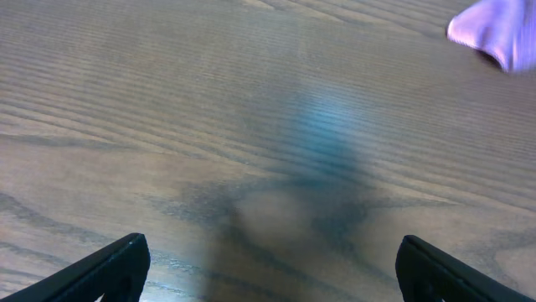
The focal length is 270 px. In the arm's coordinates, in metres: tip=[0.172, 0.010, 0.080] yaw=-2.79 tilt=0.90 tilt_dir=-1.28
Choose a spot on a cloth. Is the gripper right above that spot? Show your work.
Cloth: pixel (492, 28)
Going straight down, the gripper lands at: (256, 263)
Gap right in the image ≈ 0.248 m
Gap up in the image ≈ 0.237 m
Image right, in the arm's axes = (cos(yaw), sin(yaw)) = (cos(-2.79), sin(-2.79)) = (-0.939, -0.344)
Image up, in the arm's axes = (-sin(yaw), cos(yaw)) = (0.344, -0.939)
Move = gap right * image right + gap up * image up = 0.248 * (-0.939, -0.344) + 0.237 * (0.344, -0.939) = (-0.151, -0.308) m
Goal = tip + move = (0.172, 0.010) + (-0.151, -0.308) = (0.021, -0.298) m
Distance to move = sqrt((-0.151)^2 + (-0.308)^2) = 0.343 m
Lined up (within 0.02 m)? 0.343 >= 0.02, so no
